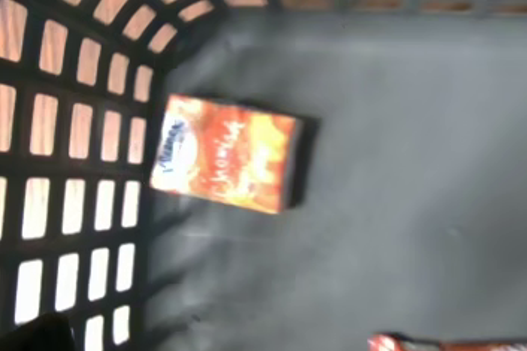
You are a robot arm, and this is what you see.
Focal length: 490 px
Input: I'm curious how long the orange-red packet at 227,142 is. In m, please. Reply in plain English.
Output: From one end to the other, the orange-red packet at 227,142 is roughly 0.073 metres.
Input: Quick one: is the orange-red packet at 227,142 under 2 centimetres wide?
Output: No.
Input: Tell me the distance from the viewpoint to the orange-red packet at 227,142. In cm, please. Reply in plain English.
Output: The orange-red packet at 227,142 is at a depth of 25.7 centimetres.
